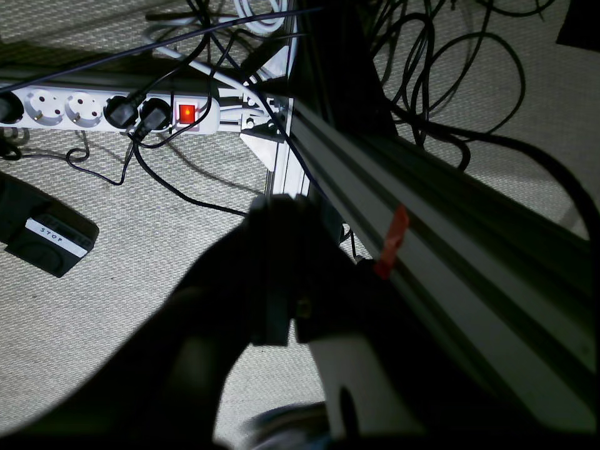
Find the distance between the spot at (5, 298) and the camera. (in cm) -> ~59.1 cm
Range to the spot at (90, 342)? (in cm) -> ~69.0 cm
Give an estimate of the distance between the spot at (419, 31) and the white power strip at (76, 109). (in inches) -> ~20.6 in
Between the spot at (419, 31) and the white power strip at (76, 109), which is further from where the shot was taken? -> the spot at (419, 31)
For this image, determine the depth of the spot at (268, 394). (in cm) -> ~89.6 cm
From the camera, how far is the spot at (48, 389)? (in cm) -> ~72.9 cm
